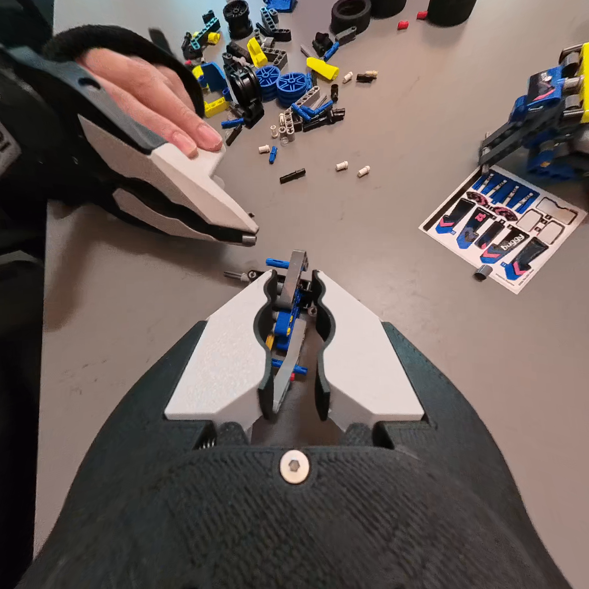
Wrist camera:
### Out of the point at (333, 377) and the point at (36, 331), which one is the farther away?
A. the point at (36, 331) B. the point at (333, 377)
A

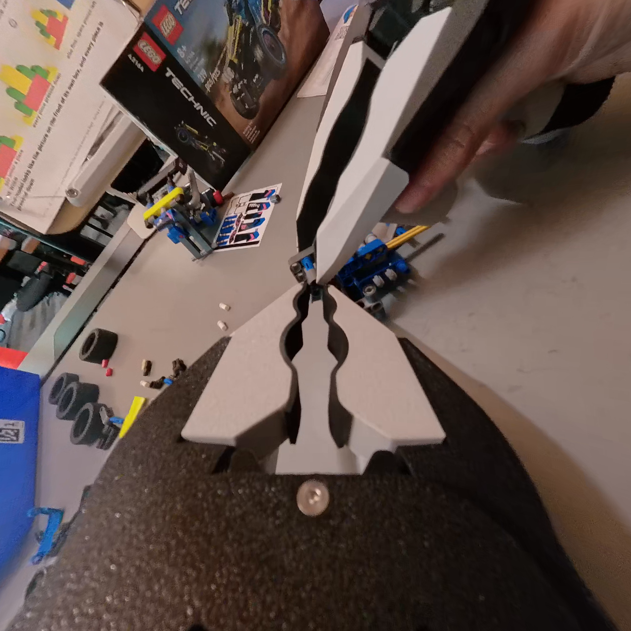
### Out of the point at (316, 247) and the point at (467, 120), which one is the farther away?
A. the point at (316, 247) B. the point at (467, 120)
A

